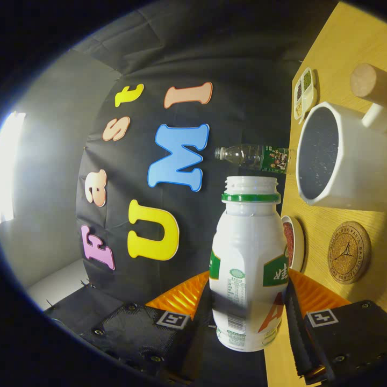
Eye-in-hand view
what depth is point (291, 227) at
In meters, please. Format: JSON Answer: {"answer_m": 0.287}
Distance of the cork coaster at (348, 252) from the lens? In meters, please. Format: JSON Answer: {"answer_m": 0.118}
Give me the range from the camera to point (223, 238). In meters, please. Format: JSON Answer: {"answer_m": 0.101}
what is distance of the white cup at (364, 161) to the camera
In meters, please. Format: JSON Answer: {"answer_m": 0.048}
